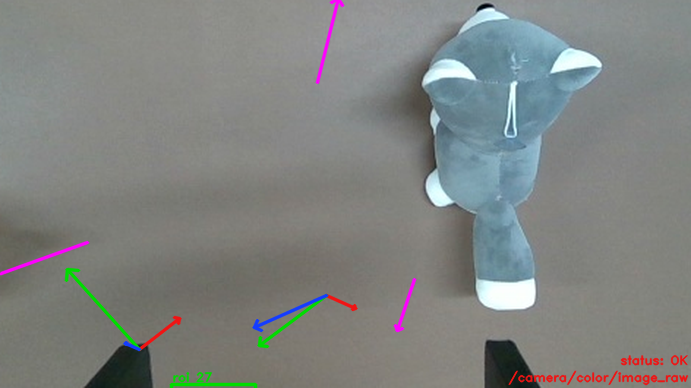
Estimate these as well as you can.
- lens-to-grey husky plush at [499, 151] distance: 49 centimeters.
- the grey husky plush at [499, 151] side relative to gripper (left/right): Right.
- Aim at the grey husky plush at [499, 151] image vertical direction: Up.
